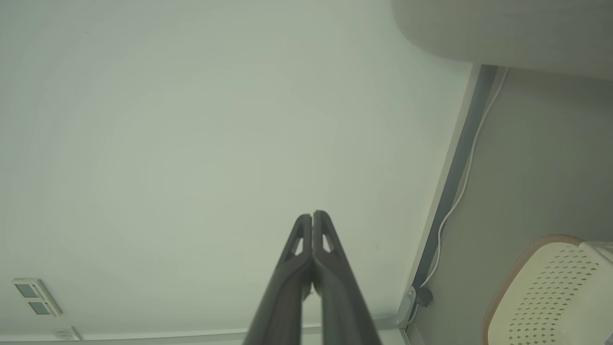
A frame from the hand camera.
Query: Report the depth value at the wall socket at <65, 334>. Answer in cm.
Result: 85.1
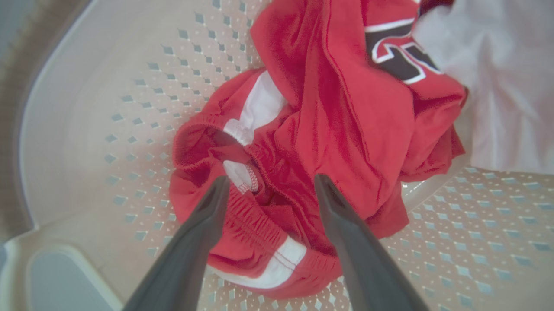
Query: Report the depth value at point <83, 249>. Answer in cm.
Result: 11.5
